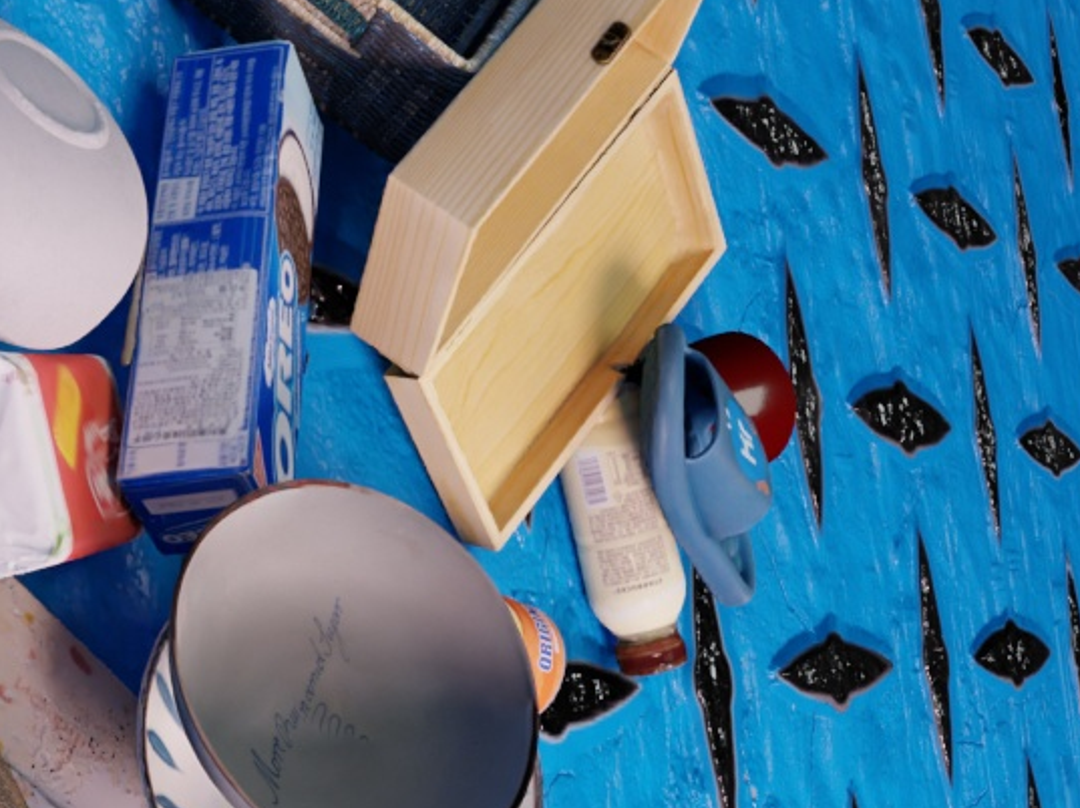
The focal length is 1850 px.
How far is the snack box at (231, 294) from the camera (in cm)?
75.6
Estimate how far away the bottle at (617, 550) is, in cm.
104.2
